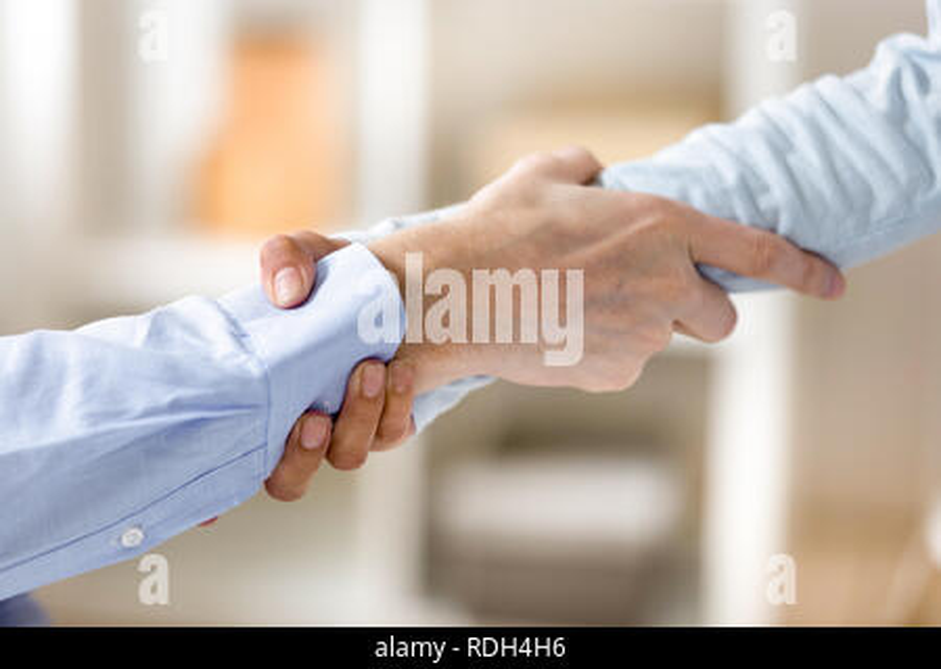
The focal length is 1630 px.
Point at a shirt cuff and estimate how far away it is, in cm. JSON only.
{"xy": [320, 337], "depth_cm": 57.1}
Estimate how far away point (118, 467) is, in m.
0.538
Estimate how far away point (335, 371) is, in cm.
58.0
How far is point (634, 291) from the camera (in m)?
0.641
